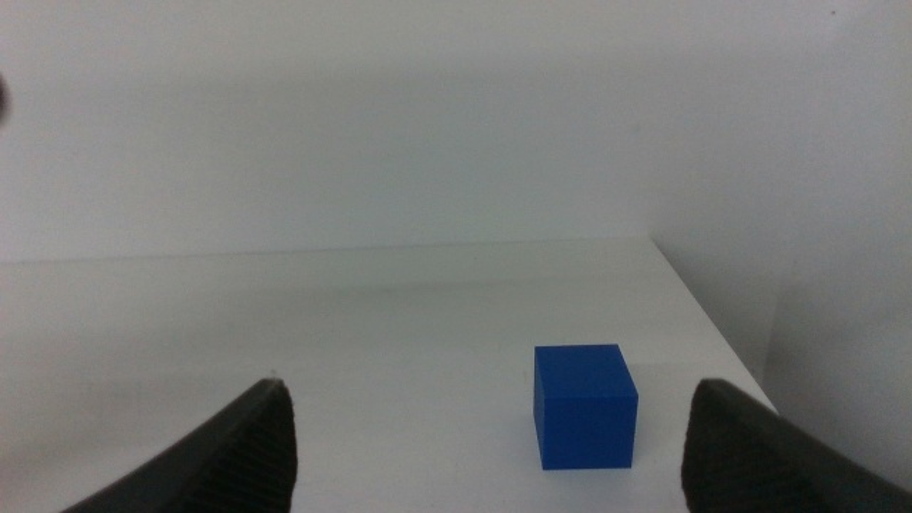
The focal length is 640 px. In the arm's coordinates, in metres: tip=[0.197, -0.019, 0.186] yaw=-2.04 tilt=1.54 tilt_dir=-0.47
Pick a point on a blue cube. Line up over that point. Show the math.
Blue cube: at (584, 406)
Going straight down, the gripper lands: below the picture
Offset right in the picture ≈ 0.057 m
Offset up in the picture ≈ 0.189 m
Picture right, in the arm's axes = (cos(yaw), sin(yaw)) = (cos(-2.04), sin(-2.04)) = (-0.452, -0.892)
Picture up, in the arm's axes = (-sin(yaw), cos(yaw)) = (0.892, -0.452)
Move = offset right * picture right + offset up * picture up = 0.057 * (-0.452, -0.892) + 0.189 * (0.892, -0.452) = (0.143, -0.136) m
Target = tip + move = (0.197, -0.019) + (0.143, -0.136) = (0.340, -0.155) m
Length of the move = sqrt(0.143^2 + (-0.136)^2) = 0.197 m
Lined up already (within 0.02 m)? 0.197 >= 0.02, so no
